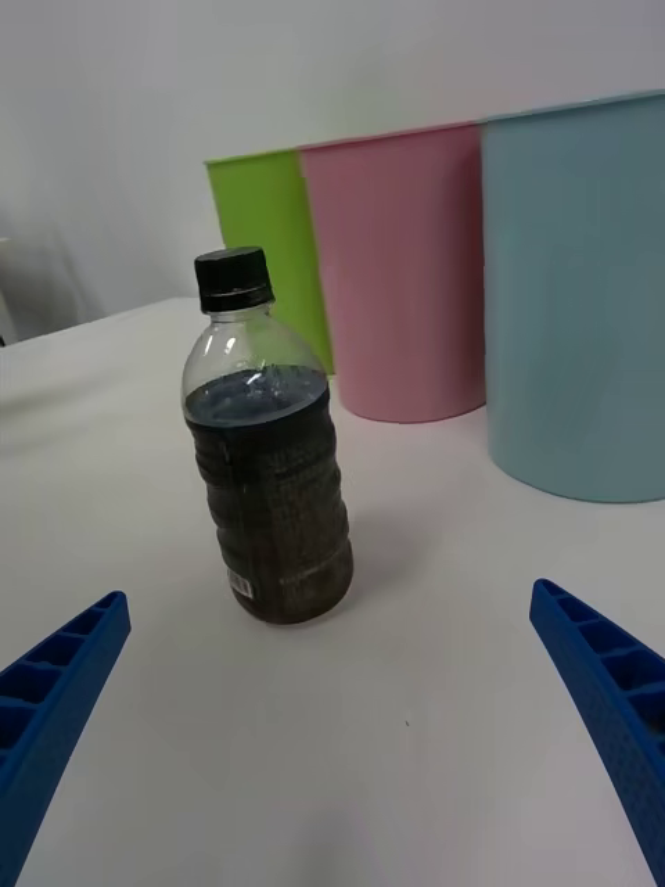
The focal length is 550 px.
The lime green bin located at (269, 201) is fixed in place; which horizontal direction should the pink bin located at (401, 244) be shifted to reach it?
left
Which way does the ribbed black cap located at (245, 275) need to move relative to the camera to reach the lime green bin located at (269, 201), farther or closer?
farther
Toward the ribbed black cap located at (245, 275) in the image: is the bottle located at (262, 426) moved up or down?
up
To reach the bottle located at (262, 426), which way would the pink bin located at (401, 244) need to slide across the image, right or left?
left
What depth direction, closer to the camera or farther from it, takes the pink bin located at (401, 244) to the ribbed black cap located at (245, 275)?
closer
Relative to the photo, should the pink bin located at (401, 244) be pushed down or up so it arrives at the bottle located at (262, 426)?
down
